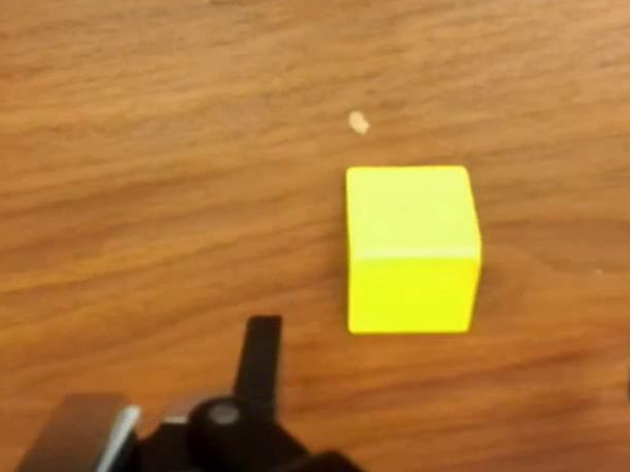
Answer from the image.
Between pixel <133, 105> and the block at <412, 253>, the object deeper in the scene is pixel <133, 105>.
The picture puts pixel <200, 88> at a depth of 19.7 cm.
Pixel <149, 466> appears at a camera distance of 11.3 cm.
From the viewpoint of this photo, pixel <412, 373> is 19.7 cm away.
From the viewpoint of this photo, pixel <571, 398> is 19.6 cm away.
